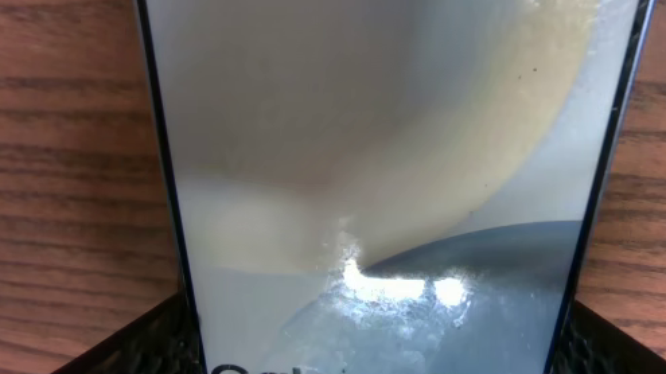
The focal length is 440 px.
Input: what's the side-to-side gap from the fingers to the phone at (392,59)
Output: For the phone at (392,59): 2 mm to the right.
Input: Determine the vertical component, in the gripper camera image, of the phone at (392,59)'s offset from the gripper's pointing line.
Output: Moving 58 mm up aligns it.
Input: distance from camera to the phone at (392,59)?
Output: I'd estimate 64 mm.
